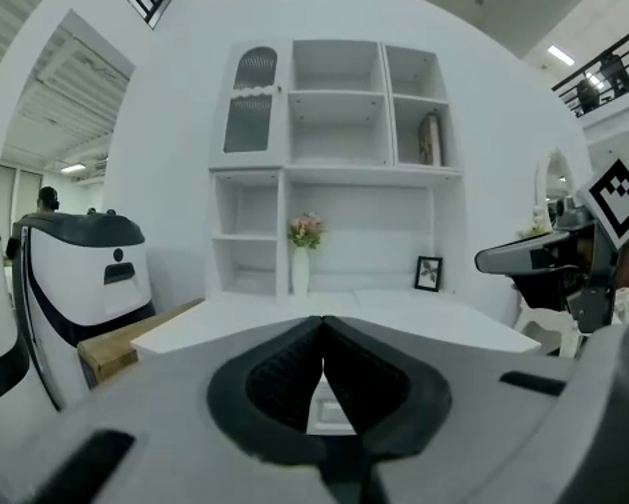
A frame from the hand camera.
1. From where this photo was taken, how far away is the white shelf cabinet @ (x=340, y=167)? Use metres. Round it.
approximately 0.66 m
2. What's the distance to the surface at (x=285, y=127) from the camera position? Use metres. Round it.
approximately 0.66 m
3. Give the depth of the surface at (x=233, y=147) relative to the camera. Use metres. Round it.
approximately 0.67 m
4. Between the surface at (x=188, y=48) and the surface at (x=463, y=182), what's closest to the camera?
the surface at (x=463, y=182)
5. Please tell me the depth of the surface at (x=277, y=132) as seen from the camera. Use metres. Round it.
approximately 0.64 m
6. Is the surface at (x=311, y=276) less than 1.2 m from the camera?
yes
